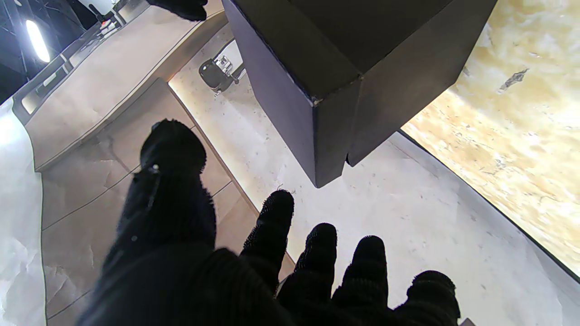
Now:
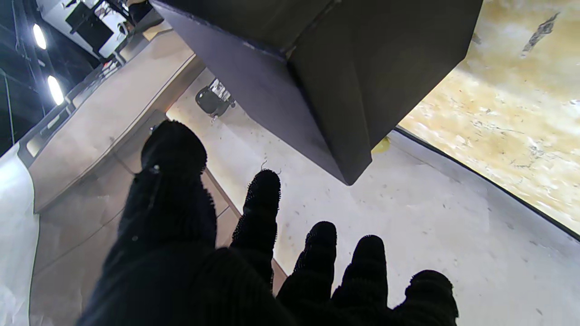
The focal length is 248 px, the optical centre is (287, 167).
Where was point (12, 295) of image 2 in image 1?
[24, 247]
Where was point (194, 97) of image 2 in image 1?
[197, 68]
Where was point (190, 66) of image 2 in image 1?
[194, 36]
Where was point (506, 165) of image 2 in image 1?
[476, 170]
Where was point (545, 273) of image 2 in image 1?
[493, 258]
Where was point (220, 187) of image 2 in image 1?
[223, 162]
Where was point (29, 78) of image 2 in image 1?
[5, 20]
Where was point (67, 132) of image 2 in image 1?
[64, 92]
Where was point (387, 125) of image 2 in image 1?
[384, 137]
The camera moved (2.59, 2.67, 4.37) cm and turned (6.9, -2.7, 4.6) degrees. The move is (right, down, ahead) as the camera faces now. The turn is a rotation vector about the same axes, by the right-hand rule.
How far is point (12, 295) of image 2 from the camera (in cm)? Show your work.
Same point in image 1: (24, 247)
Lens distortion: too large to triangulate
Depth ≈ 53.3 cm
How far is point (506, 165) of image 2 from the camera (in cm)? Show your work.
Same point in image 1: (476, 170)
Lens distortion: small
With the camera's turn undone = (476, 170) rotated by (-6.9, 2.7, -4.6) degrees = (497, 184)
Disparity in y = 184 - 165 = 19 px
Pixels from centre = 184 - 167 = 17 px
Depth = (focal length * move down - pixels from centre * move ahead) / disparity = (248 * 2.67 - 17 * 4.37) / 19 = (662.16 - 74.29) / 19 = 587.87 / 19 = 30.9 cm
